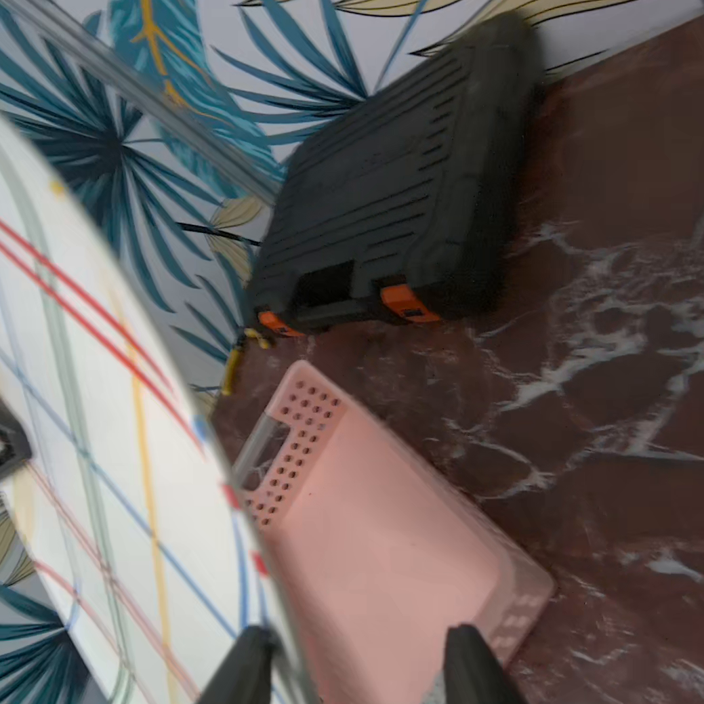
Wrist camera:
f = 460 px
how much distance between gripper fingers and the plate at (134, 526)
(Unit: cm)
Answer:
7.9cm
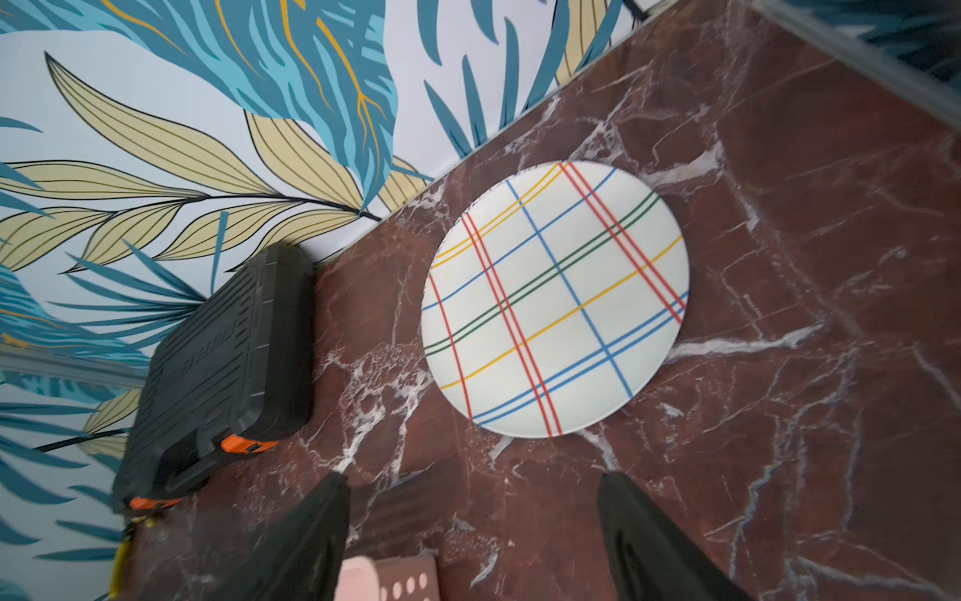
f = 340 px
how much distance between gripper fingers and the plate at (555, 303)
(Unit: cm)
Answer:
23.3cm
